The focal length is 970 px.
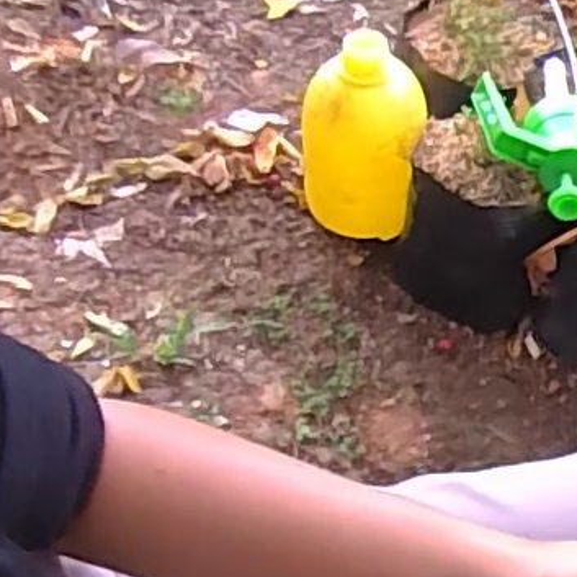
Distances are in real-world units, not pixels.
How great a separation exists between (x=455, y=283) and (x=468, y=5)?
302 mm

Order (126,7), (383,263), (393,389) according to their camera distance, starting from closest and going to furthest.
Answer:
1. (393,389)
2. (383,263)
3. (126,7)

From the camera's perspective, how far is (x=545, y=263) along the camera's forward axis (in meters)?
0.880

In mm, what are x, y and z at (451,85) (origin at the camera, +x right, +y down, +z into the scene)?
(170, -211, 988)

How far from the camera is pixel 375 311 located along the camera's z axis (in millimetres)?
1001

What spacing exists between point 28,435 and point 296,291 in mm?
619

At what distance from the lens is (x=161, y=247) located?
3.456 feet

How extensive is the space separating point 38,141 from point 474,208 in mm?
555

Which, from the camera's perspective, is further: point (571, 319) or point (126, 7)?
point (126, 7)

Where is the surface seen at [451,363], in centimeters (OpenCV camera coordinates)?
(16.5, 7.5, 97.1)

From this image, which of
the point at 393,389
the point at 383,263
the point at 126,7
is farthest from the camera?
the point at 126,7

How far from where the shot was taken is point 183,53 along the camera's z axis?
1.258 metres

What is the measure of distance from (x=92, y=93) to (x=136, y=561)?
0.855 metres

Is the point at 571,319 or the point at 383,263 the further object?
the point at 383,263

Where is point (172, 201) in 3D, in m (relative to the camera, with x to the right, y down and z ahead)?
(-0.125, -0.097, 1.093)

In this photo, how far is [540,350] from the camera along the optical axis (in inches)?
38.45

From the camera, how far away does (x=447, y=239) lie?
938 mm

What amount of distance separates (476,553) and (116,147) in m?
0.884

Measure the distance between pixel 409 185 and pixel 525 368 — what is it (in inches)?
8.79

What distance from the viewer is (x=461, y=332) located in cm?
98.7

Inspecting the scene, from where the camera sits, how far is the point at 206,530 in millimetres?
419

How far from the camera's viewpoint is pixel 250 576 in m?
0.419
